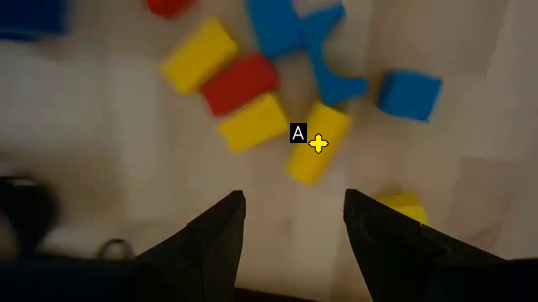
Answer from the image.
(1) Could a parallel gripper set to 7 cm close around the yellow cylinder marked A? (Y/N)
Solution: Y
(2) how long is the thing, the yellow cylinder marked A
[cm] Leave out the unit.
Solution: 6.2
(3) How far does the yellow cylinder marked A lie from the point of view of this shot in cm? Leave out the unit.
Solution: 20.2
